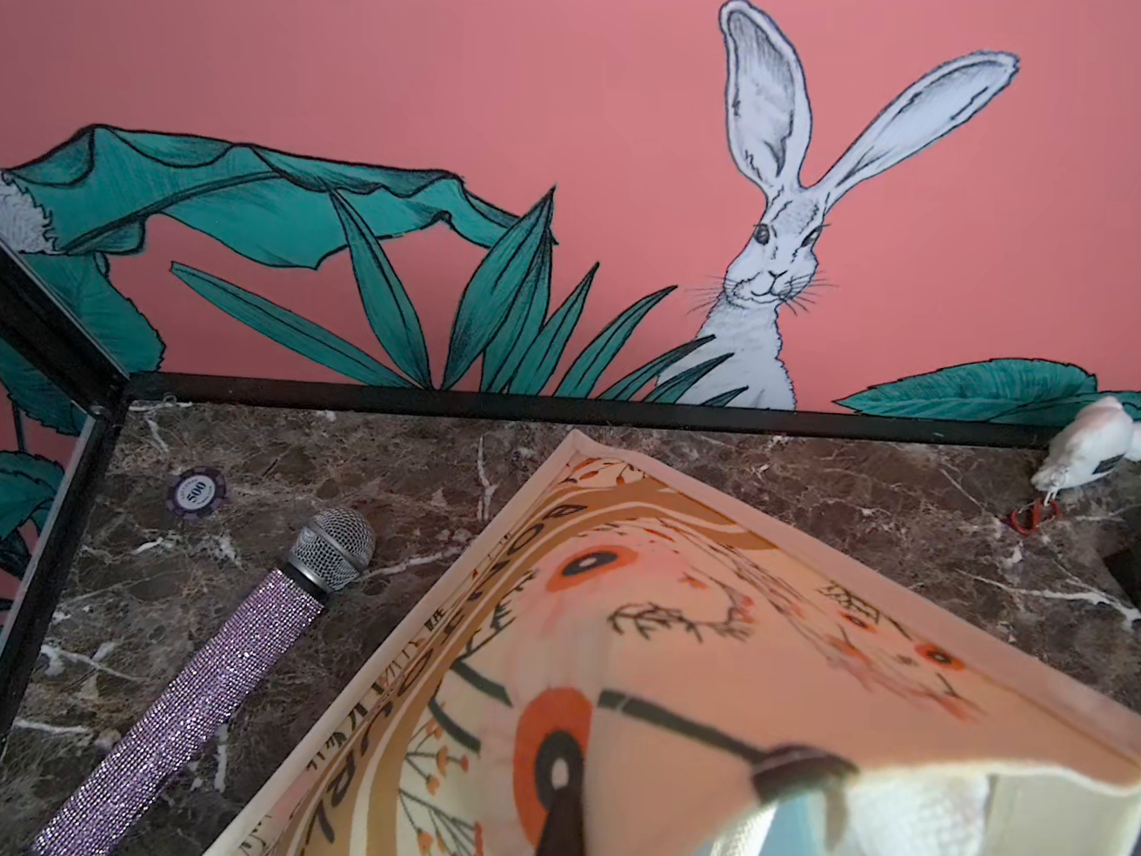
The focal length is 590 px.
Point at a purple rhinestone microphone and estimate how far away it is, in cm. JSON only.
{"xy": [329, 556], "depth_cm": 39.5}
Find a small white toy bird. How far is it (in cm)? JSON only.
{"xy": [1105, 440], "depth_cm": 48.3}
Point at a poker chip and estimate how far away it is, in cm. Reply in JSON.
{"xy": [195, 498], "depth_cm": 44.6}
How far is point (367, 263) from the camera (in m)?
0.411
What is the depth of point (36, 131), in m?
0.328
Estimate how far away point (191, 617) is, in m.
0.412
